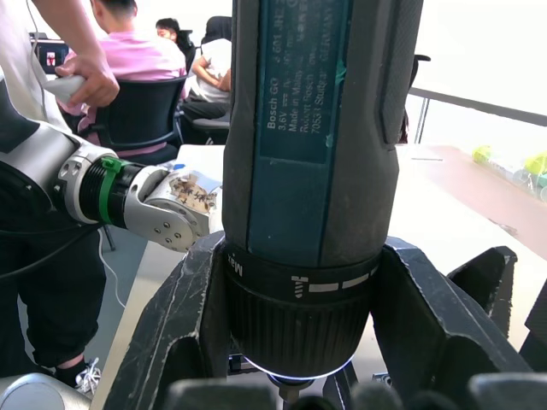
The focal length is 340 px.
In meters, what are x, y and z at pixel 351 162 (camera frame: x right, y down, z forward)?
(0.014, -0.007, 0.061)

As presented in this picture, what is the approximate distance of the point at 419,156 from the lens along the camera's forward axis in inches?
25.41

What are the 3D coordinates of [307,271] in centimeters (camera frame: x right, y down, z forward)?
(0.7, 1.3, 6.7)

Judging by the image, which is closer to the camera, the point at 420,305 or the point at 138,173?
the point at 420,305

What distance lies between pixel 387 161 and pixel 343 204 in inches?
0.49

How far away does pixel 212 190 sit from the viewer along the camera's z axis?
259mm

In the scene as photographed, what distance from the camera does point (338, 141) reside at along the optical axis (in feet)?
0.198

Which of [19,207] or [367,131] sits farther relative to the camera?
[19,207]

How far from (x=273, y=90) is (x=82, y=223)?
11.11 inches

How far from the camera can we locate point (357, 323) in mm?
80

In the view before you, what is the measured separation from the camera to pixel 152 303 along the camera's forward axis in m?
0.063

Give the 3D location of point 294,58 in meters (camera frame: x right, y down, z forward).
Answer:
(0.004, -0.025, 0.058)

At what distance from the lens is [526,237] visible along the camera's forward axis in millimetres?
377

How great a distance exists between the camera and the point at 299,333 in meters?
0.074

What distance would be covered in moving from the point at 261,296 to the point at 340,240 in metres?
0.021

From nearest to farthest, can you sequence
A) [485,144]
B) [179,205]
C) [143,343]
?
[143,343] → [179,205] → [485,144]

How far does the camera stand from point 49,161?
25.4cm

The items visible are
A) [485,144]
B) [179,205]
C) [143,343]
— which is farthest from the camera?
[485,144]

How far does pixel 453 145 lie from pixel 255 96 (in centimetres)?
77.9

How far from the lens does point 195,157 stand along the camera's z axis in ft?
1.996

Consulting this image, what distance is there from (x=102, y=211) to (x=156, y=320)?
9.01 inches

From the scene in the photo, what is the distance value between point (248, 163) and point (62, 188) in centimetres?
24.7

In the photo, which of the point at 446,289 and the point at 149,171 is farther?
the point at 149,171
